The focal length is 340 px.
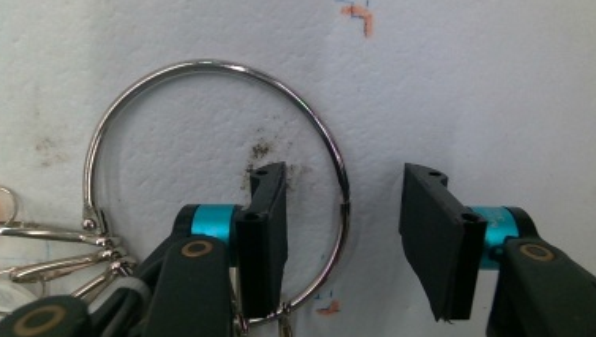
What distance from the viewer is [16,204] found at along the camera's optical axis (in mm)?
121

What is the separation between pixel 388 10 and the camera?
97mm

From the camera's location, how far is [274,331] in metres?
0.127

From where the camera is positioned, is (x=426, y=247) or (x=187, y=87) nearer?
(x=426, y=247)

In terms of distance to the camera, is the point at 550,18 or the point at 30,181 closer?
the point at 550,18

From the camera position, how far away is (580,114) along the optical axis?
100 mm

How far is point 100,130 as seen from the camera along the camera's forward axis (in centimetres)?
11.2

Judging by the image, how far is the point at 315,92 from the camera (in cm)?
10.4

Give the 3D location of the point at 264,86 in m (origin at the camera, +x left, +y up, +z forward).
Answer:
(0.010, 0.025, 0.105)

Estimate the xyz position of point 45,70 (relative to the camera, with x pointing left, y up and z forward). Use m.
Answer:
(0.077, 0.030, 0.108)

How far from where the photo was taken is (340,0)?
3.82 inches

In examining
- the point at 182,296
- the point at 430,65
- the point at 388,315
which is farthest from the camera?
the point at 388,315

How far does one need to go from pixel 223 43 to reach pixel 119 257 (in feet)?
0.267

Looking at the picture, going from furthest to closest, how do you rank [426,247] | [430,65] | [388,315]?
1. [388,315]
2. [430,65]
3. [426,247]

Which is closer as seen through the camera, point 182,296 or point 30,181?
point 182,296

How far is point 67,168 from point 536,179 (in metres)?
0.153

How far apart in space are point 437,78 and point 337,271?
0.071 meters

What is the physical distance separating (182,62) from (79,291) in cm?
9.1

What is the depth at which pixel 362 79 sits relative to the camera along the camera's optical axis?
0.102m

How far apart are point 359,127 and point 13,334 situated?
0.293 feet

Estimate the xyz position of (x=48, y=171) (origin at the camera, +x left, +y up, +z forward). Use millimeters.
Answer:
(83, -1, 117)

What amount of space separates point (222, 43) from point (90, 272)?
94mm

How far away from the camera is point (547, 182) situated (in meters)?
0.106
